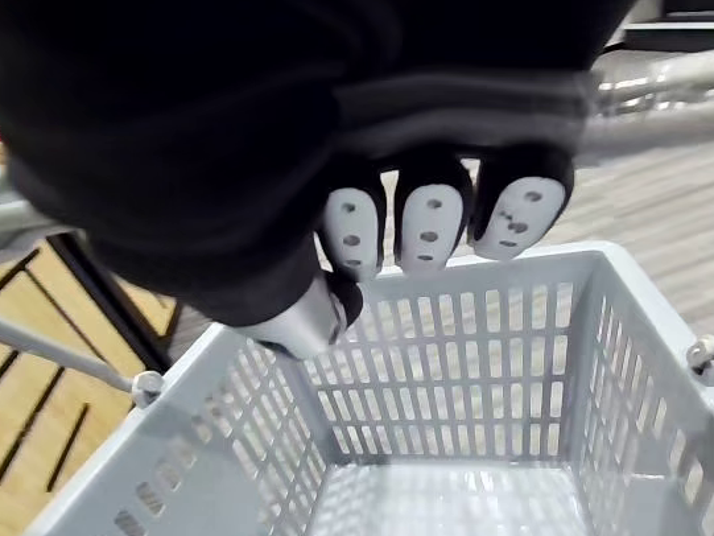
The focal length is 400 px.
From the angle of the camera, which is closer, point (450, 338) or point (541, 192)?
point (541, 192)

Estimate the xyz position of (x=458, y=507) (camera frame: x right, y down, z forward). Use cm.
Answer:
(8.3, 19.6, 32.0)

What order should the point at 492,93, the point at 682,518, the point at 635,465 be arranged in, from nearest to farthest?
the point at 492,93 < the point at 682,518 < the point at 635,465

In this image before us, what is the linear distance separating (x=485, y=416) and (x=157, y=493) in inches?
9.63

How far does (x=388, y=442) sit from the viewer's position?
362 mm

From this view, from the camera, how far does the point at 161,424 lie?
205 mm

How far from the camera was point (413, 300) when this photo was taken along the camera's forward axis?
0.29 meters

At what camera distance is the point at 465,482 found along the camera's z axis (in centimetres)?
33.4

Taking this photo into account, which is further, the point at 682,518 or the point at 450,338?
the point at 450,338

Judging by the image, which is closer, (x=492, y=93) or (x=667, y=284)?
(x=492, y=93)

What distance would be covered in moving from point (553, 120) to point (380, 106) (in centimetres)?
2.9

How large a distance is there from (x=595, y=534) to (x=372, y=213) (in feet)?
1.04

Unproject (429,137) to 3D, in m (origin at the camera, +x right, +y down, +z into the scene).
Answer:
(0.013, -0.023, 0.073)

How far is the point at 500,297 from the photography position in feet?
0.91

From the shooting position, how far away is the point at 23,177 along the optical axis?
54 mm

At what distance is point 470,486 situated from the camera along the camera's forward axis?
331 millimetres

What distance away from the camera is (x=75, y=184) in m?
0.05

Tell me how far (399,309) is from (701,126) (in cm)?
23.8

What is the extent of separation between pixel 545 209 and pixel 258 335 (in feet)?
0.22

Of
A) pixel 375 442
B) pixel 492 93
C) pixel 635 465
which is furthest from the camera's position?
pixel 375 442

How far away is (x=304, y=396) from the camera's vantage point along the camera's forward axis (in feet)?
1.12

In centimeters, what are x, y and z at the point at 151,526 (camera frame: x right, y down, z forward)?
(-10.2, 12.8, 18.9)
